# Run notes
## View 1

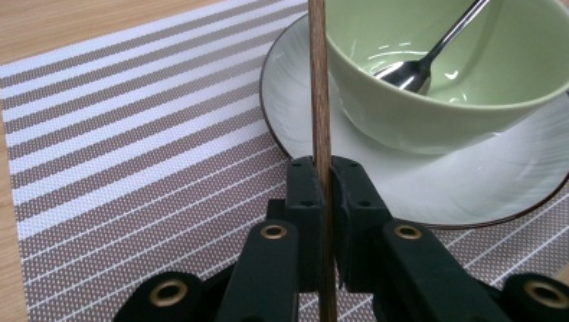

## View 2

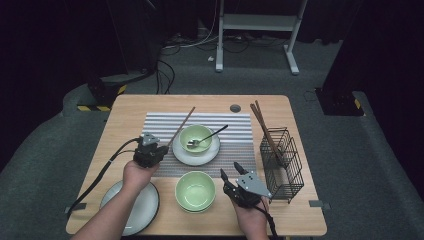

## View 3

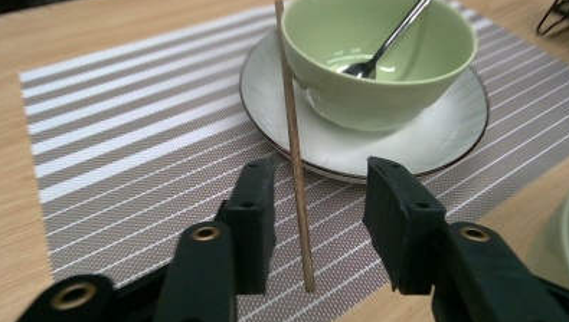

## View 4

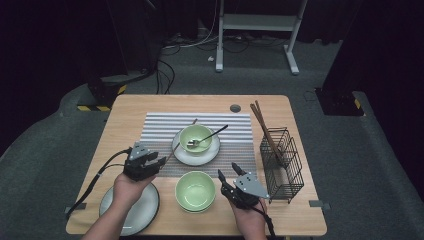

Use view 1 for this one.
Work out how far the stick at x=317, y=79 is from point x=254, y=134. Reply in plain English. ~127 mm
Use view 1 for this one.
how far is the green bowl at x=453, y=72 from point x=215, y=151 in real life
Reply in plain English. That's roughly 184 mm.
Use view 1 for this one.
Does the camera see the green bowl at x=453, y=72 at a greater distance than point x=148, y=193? Yep.
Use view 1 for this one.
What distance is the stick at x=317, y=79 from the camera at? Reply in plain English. Somewhere near 110 mm.
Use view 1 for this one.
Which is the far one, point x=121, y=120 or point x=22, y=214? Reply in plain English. The farther one is point x=121, y=120.
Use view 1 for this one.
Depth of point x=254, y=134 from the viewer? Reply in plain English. 232 mm, roughly.
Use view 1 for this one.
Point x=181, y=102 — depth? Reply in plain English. It's about 236 mm away.
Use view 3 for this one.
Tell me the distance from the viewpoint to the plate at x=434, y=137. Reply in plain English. The depth is 247 mm.
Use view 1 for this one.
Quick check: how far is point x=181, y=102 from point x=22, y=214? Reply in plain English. 118 mm
